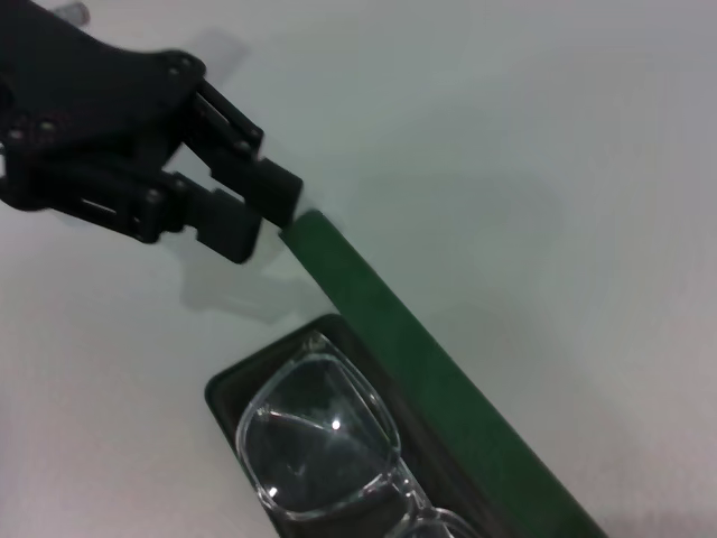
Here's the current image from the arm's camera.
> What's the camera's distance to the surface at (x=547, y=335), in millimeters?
254 millimeters or so.
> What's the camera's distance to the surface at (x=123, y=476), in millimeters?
233 millimeters or so.
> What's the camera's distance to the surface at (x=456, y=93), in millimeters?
340 millimeters or so.
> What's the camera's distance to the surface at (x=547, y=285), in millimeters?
267 millimeters or so.
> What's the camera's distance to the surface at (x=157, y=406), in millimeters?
248 millimeters or so.
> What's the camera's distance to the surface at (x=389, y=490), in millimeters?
217 millimeters or so.
